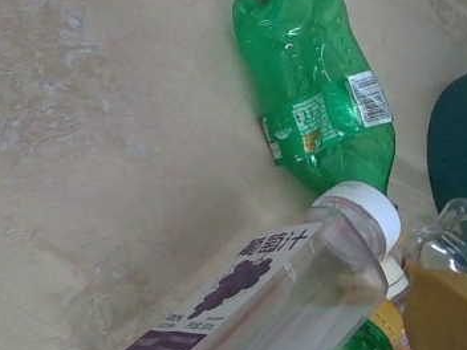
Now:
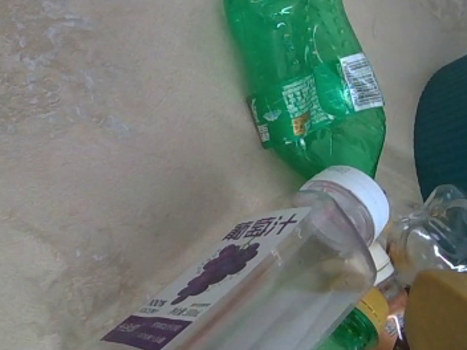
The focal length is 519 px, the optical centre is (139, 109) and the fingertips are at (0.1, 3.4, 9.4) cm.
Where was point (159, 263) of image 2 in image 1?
[176, 279]
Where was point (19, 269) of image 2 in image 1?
[41, 286]
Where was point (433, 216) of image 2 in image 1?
[446, 230]
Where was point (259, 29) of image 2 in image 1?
[268, 51]
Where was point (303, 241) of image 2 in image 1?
[314, 256]
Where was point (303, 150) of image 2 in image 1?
[314, 167]
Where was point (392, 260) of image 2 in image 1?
[406, 274]
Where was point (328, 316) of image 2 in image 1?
[340, 328]
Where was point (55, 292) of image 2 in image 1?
[76, 308]
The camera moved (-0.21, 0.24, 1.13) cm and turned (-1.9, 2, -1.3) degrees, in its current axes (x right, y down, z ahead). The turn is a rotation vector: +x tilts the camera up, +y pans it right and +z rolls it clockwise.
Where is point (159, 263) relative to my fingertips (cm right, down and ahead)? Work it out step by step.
Match in image 1: (176, 279)
Lens distortion: small
With the camera's turn undone = (176, 279) rotated by (1.9, -2, 1.3) degrees = (154, 260)
Parallax in x = 154 - 159 = -5 px, too small to triangulate
Depth ≈ 24.2 cm
Right of the camera = (x - centre x) × depth / focal length = (159 - 139) × 24.2 / 519 = 0.9 cm
Down from the camera = (y - centre y) × depth / focal length = (263 - 109) × 24.2 / 519 = 7.2 cm
Offset = (right, down, depth) - fingertips = (0.9, 7.2, 24.2) - (0.1, 3.4, 9.4) = (0.8, 3.8, 14.8) cm
Between the fingers? no
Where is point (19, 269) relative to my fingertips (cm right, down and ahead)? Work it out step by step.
Match in image 1: (41, 286)
Lens distortion: small
With the camera's turn undone = (41, 286) rotated by (1.9, -2, 1.3) degrees = (19, 266)
Parallax in y = 266 - 269 = -3 px, too small to triangulate
Depth ≈ 21.6 cm
Right of the camera = (x - centre x) × depth / focal length = (19 - 139) × 21.6 / 519 = -5.0 cm
Down from the camera = (y - centre y) × depth / focal length = (269 - 109) × 21.6 / 519 = 6.7 cm
Offset = (right, down, depth) - fingertips = (-5.0, 6.7, 21.6) - (0.1, 3.4, 9.4) = (-5.1, 3.3, 12.2) cm
Between the fingers? no
